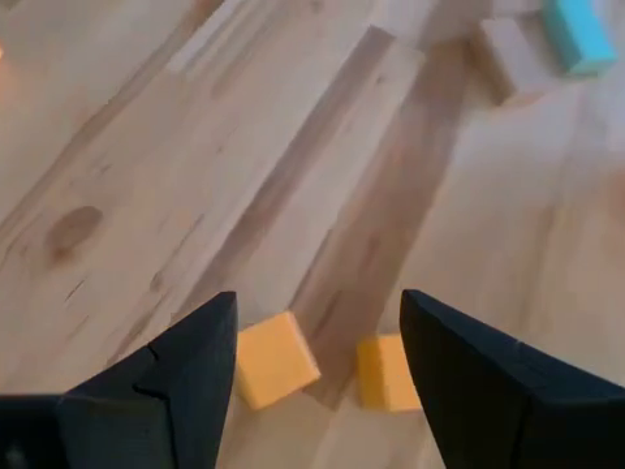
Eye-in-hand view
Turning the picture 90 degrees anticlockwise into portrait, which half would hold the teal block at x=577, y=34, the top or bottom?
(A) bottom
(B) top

B

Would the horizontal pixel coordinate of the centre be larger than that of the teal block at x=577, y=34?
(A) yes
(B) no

B

